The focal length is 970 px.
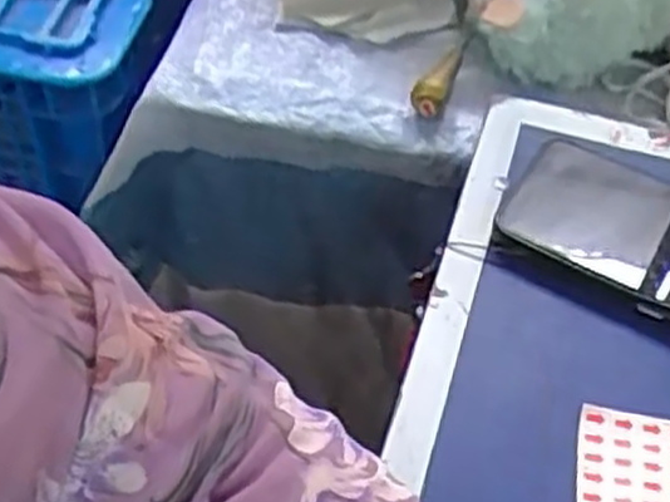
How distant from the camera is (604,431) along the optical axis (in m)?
0.399

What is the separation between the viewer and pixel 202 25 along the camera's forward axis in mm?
581

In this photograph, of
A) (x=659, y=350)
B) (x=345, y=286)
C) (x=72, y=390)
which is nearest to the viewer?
(x=72, y=390)

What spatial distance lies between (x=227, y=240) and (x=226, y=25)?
13.2 centimetres

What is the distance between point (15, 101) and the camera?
586mm

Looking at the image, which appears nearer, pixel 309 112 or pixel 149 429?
pixel 149 429

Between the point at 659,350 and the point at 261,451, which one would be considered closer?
the point at 261,451

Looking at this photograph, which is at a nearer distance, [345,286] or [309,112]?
[309,112]

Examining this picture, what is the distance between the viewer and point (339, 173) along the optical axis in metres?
0.558

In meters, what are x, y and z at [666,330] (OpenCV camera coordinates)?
(0.151, 0.036, 0.431)

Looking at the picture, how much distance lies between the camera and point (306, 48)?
0.577 m

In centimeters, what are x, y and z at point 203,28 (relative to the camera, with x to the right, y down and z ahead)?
(-7.5, -12.9, 57.9)

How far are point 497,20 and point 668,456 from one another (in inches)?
10.30

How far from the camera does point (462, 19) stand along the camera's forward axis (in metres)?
0.585

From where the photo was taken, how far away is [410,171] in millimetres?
544

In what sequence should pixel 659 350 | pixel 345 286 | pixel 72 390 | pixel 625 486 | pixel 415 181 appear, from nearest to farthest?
pixel 72 390 < pixel 625 486 < pixel 659 350 < pixel 415 181 < pixel 345 286

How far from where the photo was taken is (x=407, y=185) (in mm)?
548

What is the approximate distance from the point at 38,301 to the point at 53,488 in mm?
54

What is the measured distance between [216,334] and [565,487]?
156mm

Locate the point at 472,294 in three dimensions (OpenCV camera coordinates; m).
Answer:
(0.063, 0.020, 0.443)

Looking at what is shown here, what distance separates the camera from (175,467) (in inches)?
12.09

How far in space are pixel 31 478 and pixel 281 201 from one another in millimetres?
322

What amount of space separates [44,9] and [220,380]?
35.8 cm
